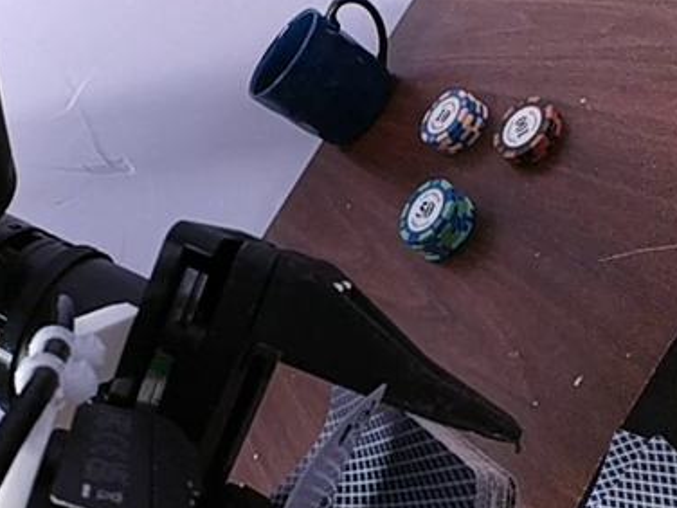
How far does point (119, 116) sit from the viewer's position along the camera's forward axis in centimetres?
54.1

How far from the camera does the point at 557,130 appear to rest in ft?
1.002

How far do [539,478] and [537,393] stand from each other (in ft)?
0.121

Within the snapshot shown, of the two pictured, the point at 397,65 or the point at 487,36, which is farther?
the point at 397,65

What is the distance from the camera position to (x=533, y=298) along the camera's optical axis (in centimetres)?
27.2

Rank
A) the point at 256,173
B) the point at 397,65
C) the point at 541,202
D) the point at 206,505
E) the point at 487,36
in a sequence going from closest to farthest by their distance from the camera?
the point at 206,505
the point at 541,202
the point at 487,36
the point at 397,65
the point at 256,173

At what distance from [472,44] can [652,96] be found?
0.587 ft

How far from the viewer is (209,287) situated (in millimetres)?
141

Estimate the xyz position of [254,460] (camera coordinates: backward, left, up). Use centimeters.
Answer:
(-38.9, 5.4, -13.7)

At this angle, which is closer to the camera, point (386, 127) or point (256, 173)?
point (386, 127)

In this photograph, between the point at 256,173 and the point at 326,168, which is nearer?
the point at 326,168

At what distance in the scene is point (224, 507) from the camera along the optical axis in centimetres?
17.5

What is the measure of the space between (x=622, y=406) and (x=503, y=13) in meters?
0.297

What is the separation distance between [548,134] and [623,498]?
18.7cm

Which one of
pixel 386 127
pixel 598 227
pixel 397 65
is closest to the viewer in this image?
pixel 598 227

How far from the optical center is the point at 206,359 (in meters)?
0.135

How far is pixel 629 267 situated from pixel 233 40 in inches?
17.01

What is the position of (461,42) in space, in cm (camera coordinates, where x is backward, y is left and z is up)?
(-43.0, -9.4, 15.6)

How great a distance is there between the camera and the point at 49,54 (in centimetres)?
49.9

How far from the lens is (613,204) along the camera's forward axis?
259mm

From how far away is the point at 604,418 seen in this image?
0.701ft

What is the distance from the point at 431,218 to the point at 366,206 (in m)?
0.108

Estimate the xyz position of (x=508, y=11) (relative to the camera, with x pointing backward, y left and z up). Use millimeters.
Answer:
(-398, -122, 170)
